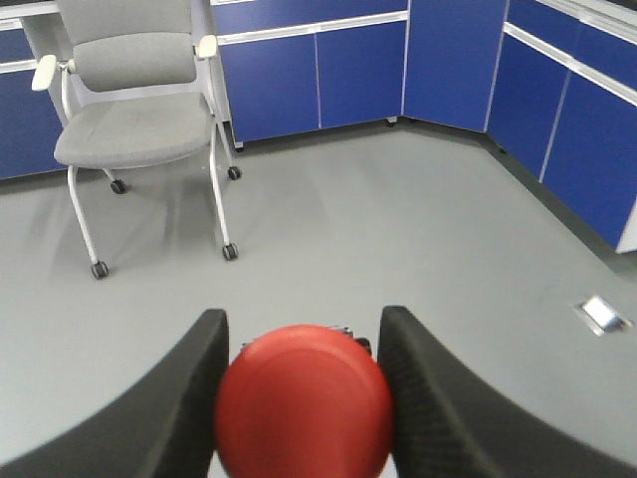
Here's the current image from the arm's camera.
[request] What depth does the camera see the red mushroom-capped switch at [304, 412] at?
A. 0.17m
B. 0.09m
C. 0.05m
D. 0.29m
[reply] B.
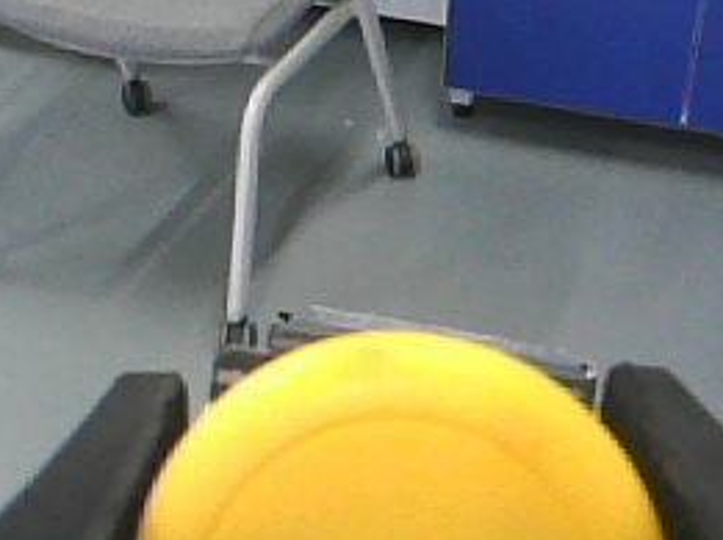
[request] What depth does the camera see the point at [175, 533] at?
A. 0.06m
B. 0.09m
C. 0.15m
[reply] B.
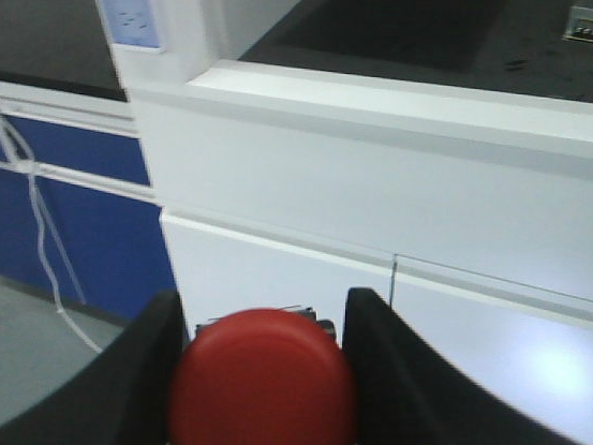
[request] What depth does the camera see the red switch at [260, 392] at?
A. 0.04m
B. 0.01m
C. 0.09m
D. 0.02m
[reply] C.
